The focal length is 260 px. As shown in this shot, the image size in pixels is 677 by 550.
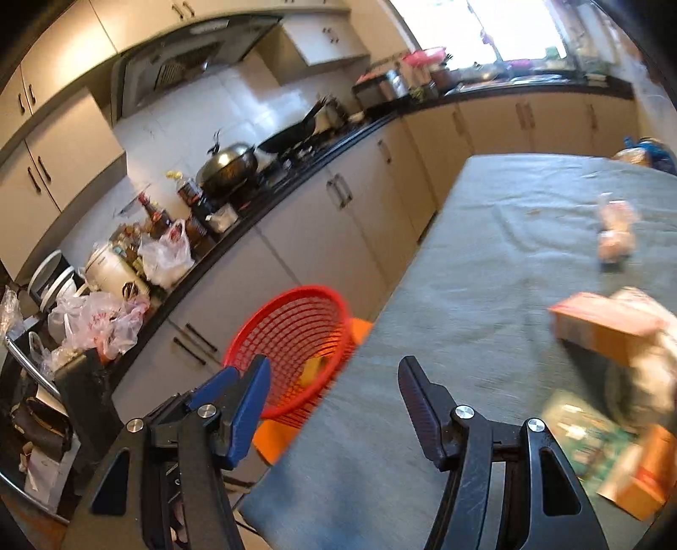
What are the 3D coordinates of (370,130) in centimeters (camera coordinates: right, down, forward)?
(17.4, -78.9, 108.4)

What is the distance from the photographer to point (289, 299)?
401 millimetres

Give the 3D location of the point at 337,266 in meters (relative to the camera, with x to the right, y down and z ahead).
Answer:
(0.013, -0.104, 1.047)

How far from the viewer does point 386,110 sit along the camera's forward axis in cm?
125.8

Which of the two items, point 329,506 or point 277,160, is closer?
point 329,506

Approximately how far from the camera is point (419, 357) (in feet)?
0.72

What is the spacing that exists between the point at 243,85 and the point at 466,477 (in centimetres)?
173.5

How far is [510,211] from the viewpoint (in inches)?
11.32

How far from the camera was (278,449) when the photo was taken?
1.322 ft

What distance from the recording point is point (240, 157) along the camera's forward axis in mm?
892

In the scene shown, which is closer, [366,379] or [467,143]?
[366,379]

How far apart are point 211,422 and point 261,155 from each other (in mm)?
1462

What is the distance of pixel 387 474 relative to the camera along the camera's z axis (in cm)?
15.7

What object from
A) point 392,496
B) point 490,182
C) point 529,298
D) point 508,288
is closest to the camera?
point 392,496

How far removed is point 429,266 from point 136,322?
2.297 feet

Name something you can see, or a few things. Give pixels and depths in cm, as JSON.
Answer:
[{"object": "grey-covered table", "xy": [487, 270], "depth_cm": 24.6}]

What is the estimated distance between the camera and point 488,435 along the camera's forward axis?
0.06 meters

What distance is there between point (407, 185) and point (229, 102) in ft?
3.71
